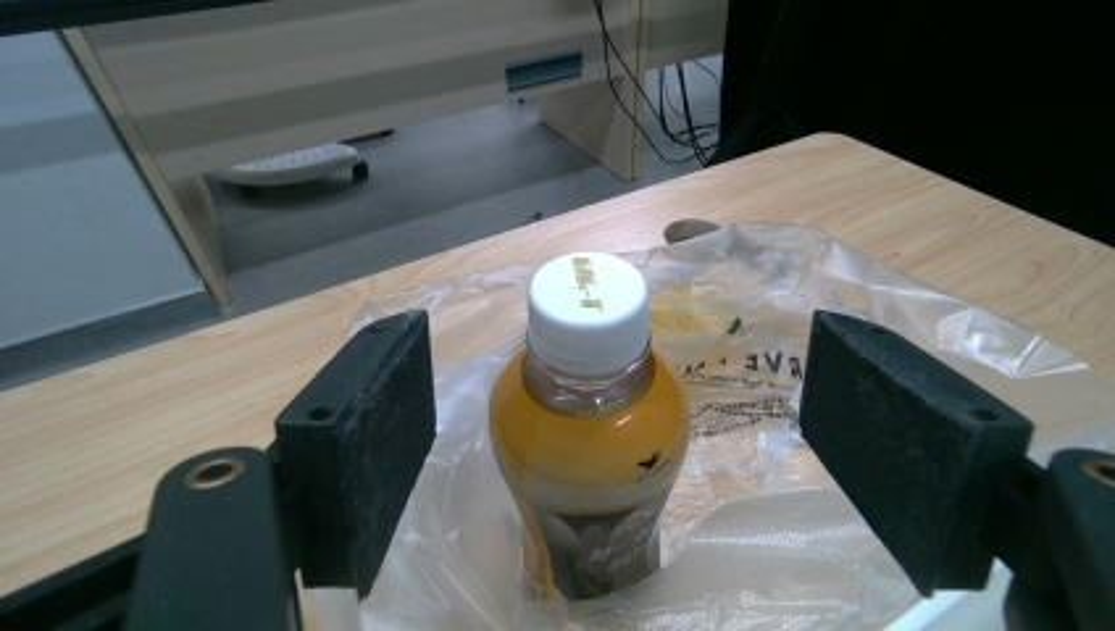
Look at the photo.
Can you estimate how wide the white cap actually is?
around 2.8 centimeters
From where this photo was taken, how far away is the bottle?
around 14.4 centimeters
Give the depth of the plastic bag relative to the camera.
around 15.2 centimeters
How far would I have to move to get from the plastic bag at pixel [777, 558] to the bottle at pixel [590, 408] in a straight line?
around 6.6 centimeters
